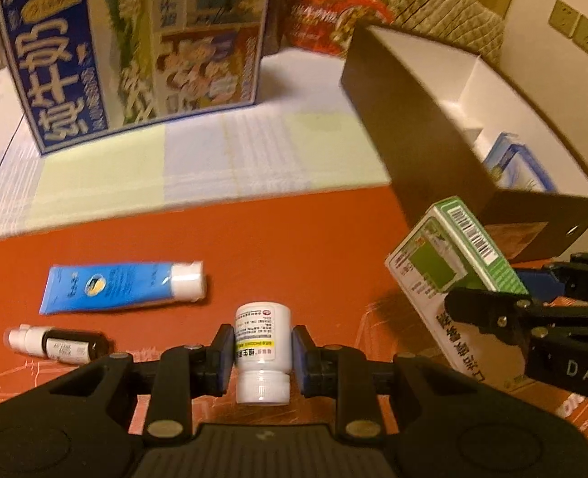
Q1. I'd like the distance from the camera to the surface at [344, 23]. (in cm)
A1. about 51.1 centimetres

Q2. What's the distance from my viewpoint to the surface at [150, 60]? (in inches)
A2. about 11.5 inches

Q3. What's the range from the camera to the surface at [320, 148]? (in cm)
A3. about 38.2 centimetres

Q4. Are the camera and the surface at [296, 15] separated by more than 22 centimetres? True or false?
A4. true

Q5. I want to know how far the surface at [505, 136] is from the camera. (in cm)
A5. about 37.9 centimetres

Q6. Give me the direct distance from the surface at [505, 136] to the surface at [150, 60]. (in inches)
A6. about 17.4 inches

